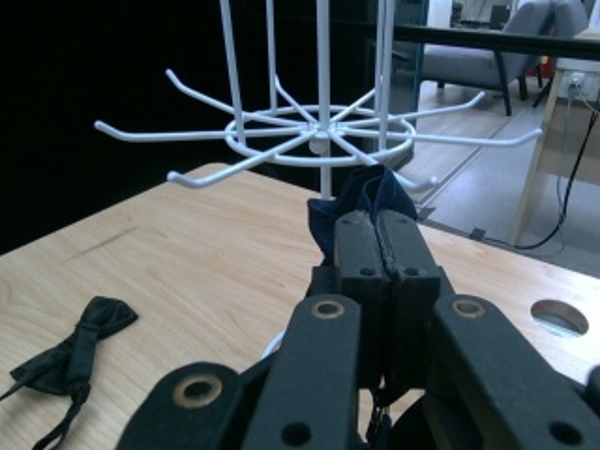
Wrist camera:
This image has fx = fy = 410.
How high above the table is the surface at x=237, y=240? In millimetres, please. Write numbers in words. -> Zero millimetres.
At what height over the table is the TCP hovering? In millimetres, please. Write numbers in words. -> Two hundred nine millimetres.
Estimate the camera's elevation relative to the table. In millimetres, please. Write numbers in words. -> Two hundred seventy-three millimetres.
